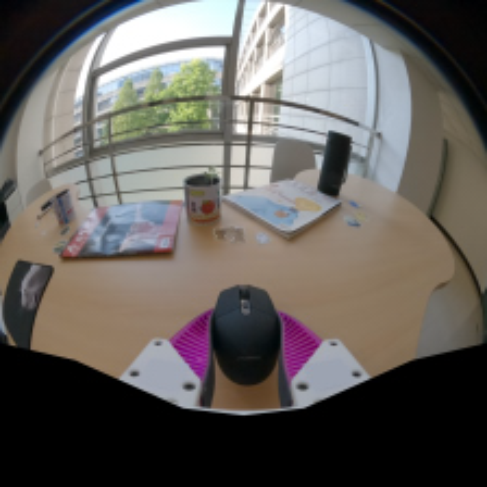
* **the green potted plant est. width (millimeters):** 62
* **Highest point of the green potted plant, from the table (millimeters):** 87
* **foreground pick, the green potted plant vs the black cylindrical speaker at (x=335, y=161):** green potted plant
